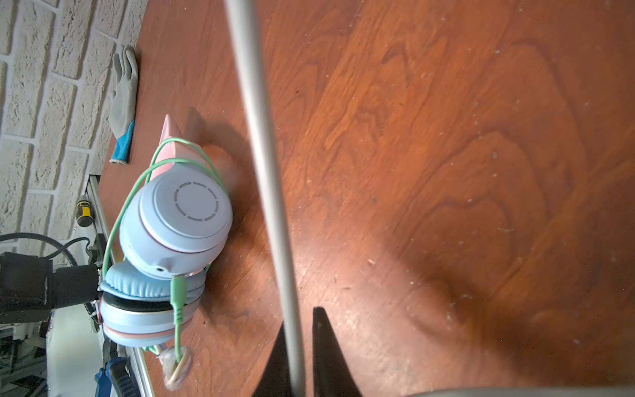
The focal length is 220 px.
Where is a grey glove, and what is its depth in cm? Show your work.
Position in the image: (124, 62)
Opposite edges: (119, 163), (126, 46)
Apparent size = √((126 - 119)² + (163 - 46)²) = 117 px
Physical size ≈ 21.8 cm
Depth = focal length × physical size / apparent size = 220 × 21.8 / 117 = 41.0 cm
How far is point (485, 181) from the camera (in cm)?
11.0
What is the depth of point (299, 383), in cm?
6.2
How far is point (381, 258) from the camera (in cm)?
13.5
